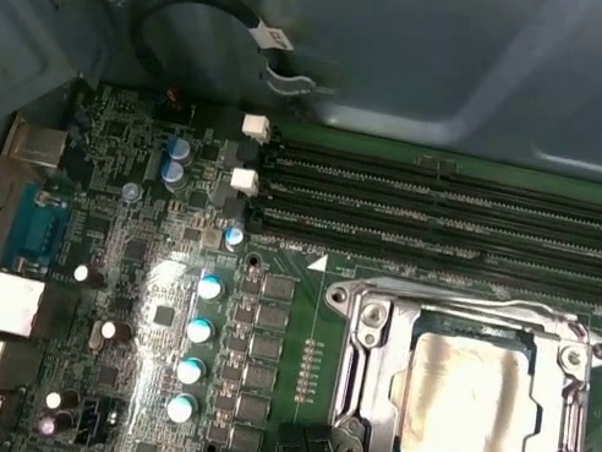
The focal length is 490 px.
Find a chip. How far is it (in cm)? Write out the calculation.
Pixel: (264, 347)
Endpoints: (251, 344), (281, 351)
Apparent size = sqrt((281 - 251)**2 + (351 - 344)**2) = 31 px
Real size ~ 1.0 cm
Distance from the camera = focal length * real size / apparent size = 490 * 1.0 / 31 = 15.8 cm
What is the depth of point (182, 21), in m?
0.143
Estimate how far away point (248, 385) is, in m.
0.164
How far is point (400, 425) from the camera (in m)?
0.158
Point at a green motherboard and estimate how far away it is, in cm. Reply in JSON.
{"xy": [156, 239], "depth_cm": 17.6}
